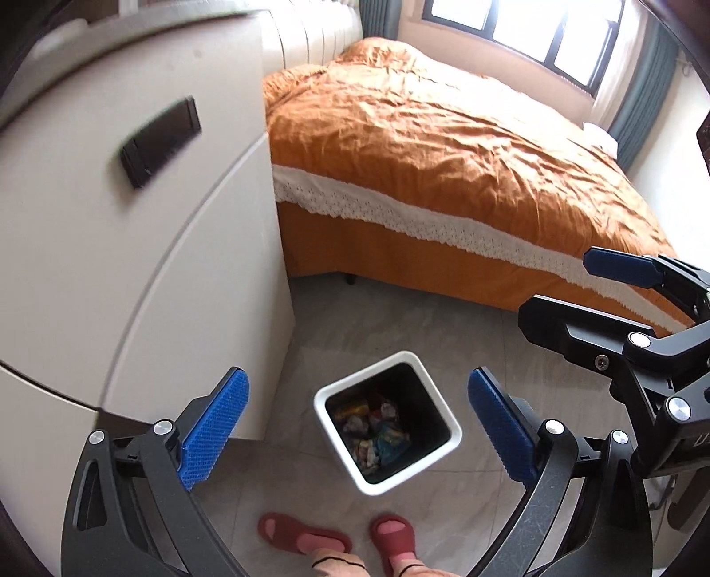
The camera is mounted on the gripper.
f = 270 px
<question>distance from camera to the spot at pixel (x=551, y=106)?</question>
<answer>Somewhere near 1386 mm.</answer>
<question>How far does the camera sit from the spot at pixel (x=306, y=419)?</question>
<answer>Estimated at 685 mm.</answer>
<question>Any idea how far the spot at pixel (x=563, y=275) is from the spot at pixel (x=551, y=106)?</question>
<answer>Approximately 2034 mm.</answer>
<question>Can you tell if the spot at pixel (x=170, y=254) is more than 110 mm away from the camera? True or false?</question>
<answer>True.</answer>
<question>Could you figure out which of the spot at pixel (x=180, y=430) and the spot at pixel (x=378, y=395) is farther away?</question>
<answer>The spot at pixel (x=378, y=395) is the more distant one.</answer>
